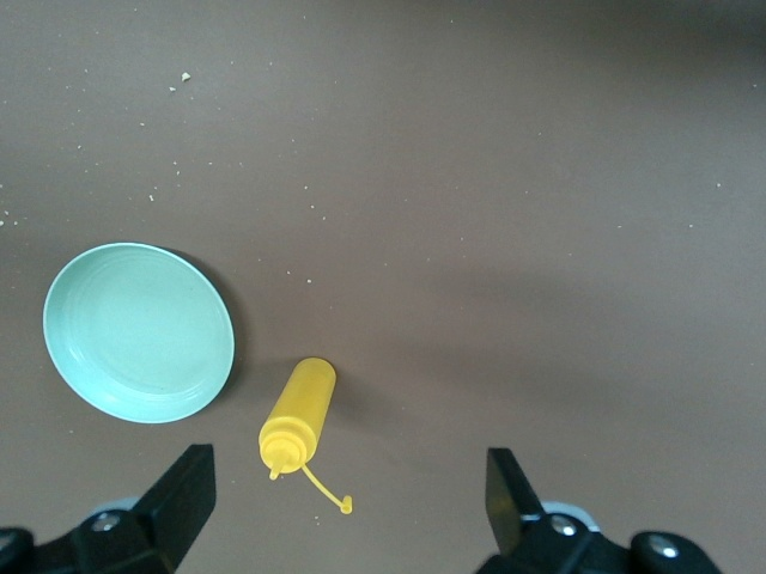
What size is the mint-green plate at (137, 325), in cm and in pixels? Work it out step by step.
True span ≈ 19.7 cm
Opposite edges: (69, 263), (208, 402)
Span in the image = sqrt((208 - 69)^2 + (402 - 263)^2) = 197 px
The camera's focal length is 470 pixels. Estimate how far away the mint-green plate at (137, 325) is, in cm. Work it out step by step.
Distance = focal length * true span / span in the image = 470 * 19.7 / 197 = 47.0 cm
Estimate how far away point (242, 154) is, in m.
0.45
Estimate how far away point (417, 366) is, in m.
0.50
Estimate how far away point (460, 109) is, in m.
0.43
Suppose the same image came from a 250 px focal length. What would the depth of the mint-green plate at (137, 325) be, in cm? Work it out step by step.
Distance = focal length * true span / span in the image = 250 * 19.7 / 197 = 25.0 cm
